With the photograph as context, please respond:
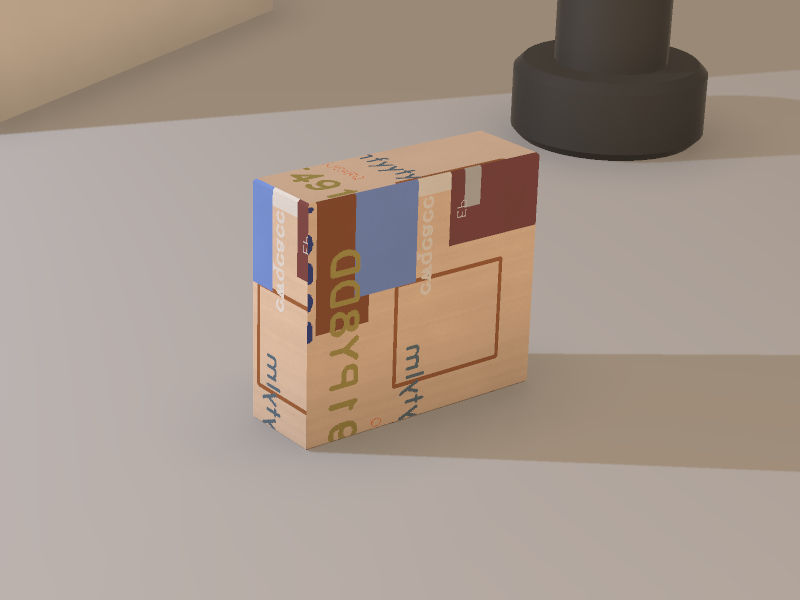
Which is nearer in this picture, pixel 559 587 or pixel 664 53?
pixel 559 587

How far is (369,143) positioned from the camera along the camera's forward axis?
0.882 meters

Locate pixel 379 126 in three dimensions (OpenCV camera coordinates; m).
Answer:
(-0.009, -0.080, 0.907)

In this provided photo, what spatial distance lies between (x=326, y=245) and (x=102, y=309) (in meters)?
0.147

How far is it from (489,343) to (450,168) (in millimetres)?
64

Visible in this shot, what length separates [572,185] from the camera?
83.6 centimetres

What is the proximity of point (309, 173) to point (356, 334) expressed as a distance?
0.166ft

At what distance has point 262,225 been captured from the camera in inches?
23.23

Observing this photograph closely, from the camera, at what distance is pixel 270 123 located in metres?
0.906

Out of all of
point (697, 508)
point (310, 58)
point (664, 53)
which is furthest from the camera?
point (310, 58)

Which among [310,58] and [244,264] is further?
[310,58]

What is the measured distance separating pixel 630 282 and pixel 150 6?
14.17 inches

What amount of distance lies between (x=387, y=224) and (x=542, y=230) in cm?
20.4

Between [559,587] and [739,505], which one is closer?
[559,587]

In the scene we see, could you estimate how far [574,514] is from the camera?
56.6 cm

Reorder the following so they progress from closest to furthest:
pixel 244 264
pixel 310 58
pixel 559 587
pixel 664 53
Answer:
pixel 559 587 < pixel 244 264 < pixel 664 53 < pixel 310 58

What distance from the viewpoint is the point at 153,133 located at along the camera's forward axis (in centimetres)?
88.7

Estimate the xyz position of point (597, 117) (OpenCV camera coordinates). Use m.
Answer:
(0.086, -0.079, 0.858)

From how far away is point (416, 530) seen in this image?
55.5 cm

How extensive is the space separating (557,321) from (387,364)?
4.29 inches

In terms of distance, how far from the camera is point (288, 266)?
584mm

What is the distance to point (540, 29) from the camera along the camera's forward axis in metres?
1.080

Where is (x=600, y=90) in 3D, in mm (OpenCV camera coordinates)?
(87, -91, 855)
